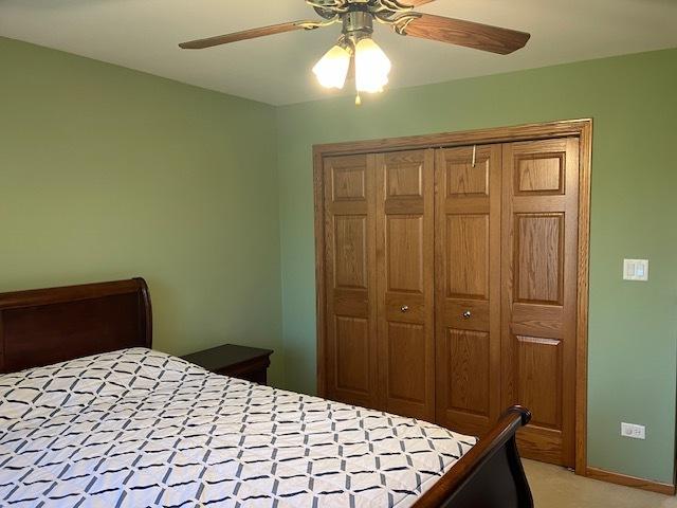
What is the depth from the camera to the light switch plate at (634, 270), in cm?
292.0
